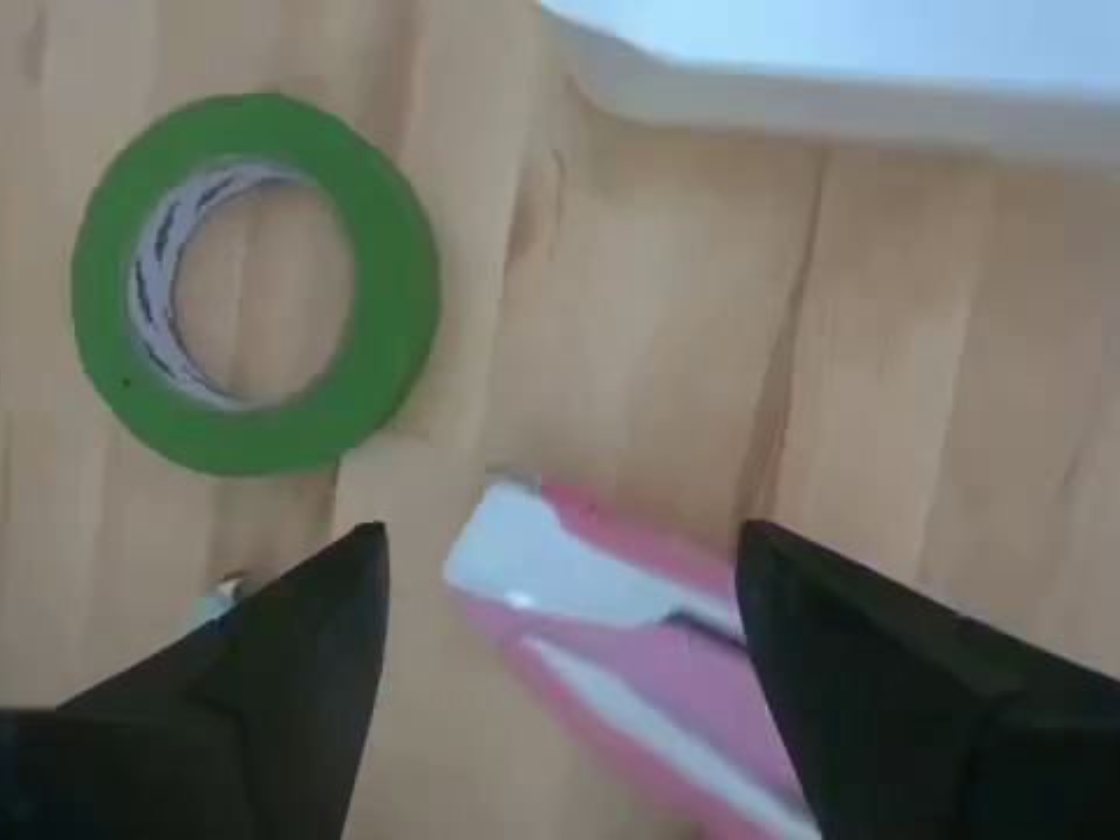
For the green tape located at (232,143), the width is 0.120 m.
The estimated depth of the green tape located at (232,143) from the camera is 0.235 m.
